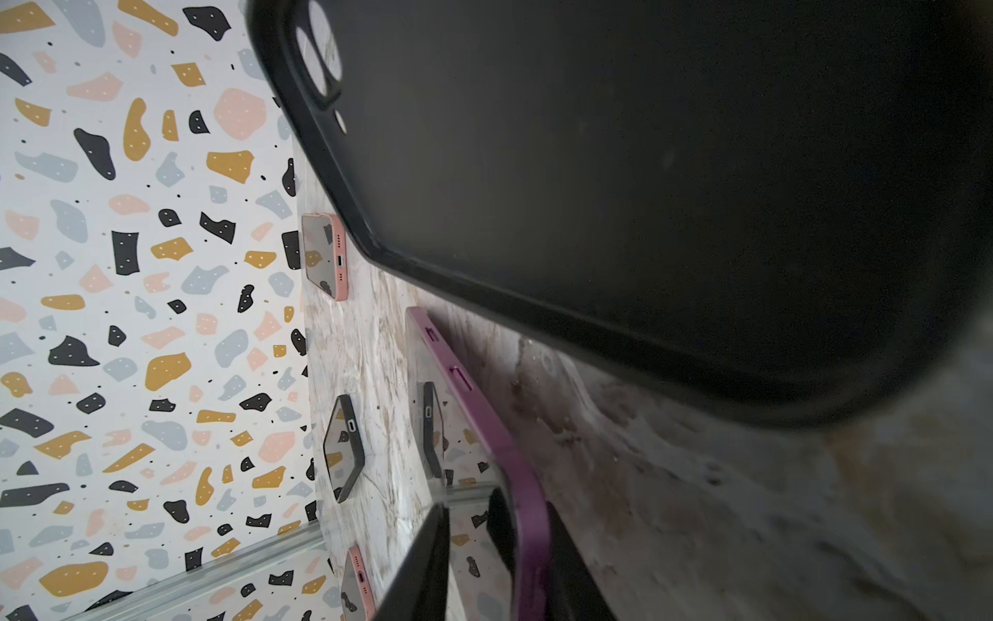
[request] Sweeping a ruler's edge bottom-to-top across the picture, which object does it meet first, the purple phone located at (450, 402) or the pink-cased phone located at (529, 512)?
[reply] The pink-cased phone.
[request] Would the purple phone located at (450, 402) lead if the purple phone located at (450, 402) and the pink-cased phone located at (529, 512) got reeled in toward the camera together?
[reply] No.
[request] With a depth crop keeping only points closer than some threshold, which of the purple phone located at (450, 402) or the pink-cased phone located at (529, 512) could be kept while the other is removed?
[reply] The pink-cased phone.
